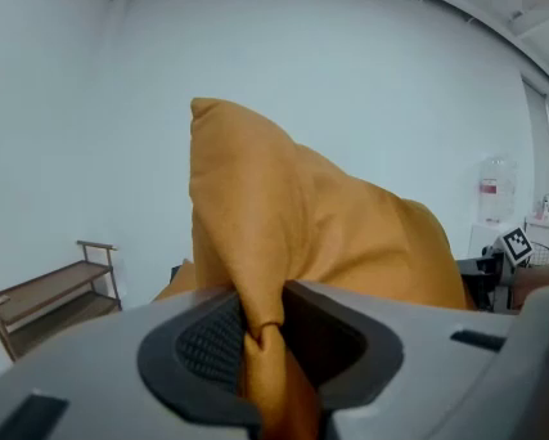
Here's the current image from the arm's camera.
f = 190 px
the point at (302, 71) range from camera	90.3 centimeters
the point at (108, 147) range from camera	92.6 centimeters
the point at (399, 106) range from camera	96.1 centimeters
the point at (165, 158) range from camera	96.4 centimeters
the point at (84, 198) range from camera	97.8 centimeters
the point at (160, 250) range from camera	106.9 centimeters
